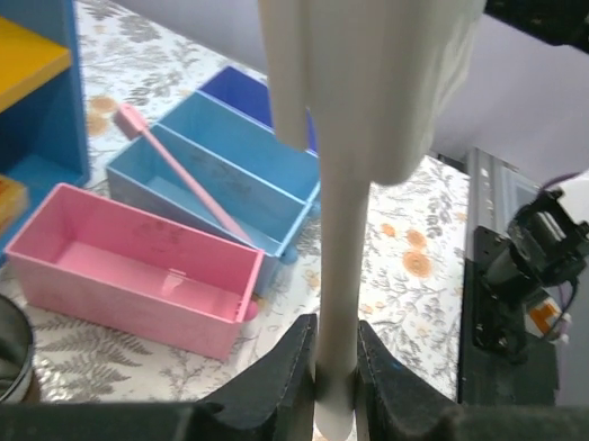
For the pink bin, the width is 96 mm.
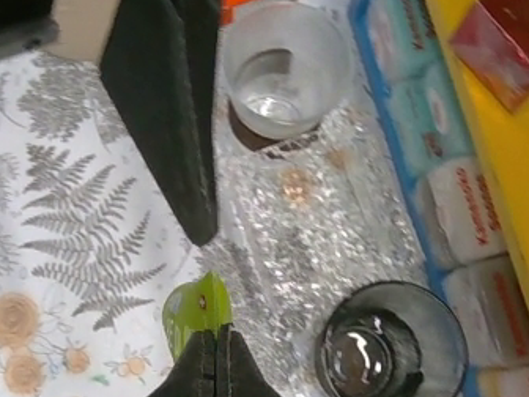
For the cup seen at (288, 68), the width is 82 mm.
